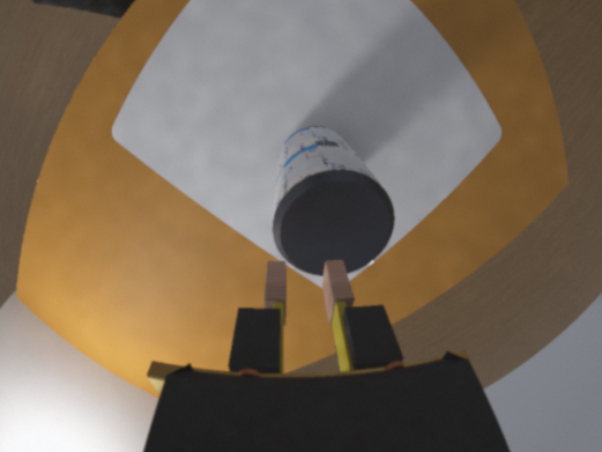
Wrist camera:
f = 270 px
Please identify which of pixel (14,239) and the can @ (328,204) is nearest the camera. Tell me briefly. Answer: Pretty sure it's the can @ (328,204).
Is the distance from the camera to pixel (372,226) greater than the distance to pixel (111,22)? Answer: no
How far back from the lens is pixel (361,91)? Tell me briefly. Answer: Looks like 20.7 cm.
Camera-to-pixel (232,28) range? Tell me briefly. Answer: Pixel (232,28) sits about 17.2 cm away.
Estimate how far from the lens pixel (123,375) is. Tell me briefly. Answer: Approximately 49.7 cm.
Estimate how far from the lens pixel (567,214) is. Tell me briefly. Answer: That's 124.4 cm.
